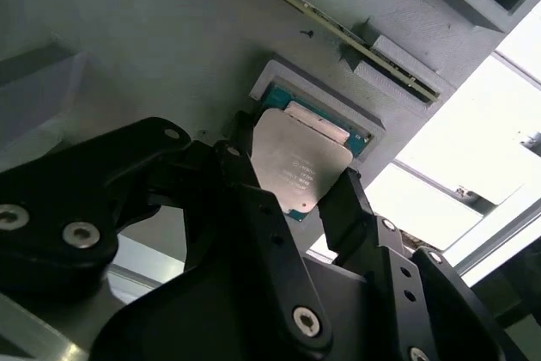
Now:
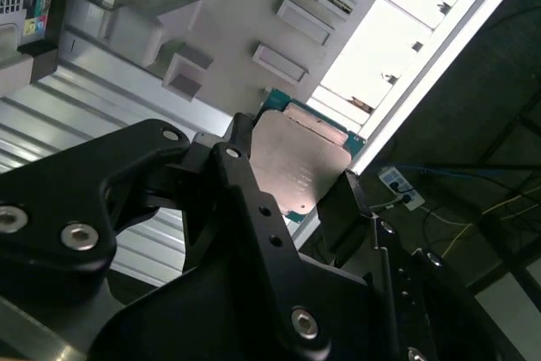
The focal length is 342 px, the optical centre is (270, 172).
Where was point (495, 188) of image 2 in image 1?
hidden
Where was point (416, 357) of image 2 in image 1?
on the gripper
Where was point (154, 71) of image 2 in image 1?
hidden
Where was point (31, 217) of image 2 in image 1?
on the gripper
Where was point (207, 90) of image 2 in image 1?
hidden
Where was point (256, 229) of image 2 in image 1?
on the gripper
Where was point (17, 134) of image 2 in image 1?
out of view
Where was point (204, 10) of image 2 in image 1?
[93, 76]
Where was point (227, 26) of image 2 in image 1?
[147, 108]
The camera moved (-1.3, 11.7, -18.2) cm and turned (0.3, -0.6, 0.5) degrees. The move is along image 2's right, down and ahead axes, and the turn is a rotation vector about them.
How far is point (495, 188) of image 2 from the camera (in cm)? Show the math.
Match in image 1: hidden, so can't triangulate
Estimated depth ≈ 133.2 cm
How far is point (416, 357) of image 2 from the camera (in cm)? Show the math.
Match in image 1: it moves with the camera, so can't triangulate
Estimated depth ≈ 6.9 cm
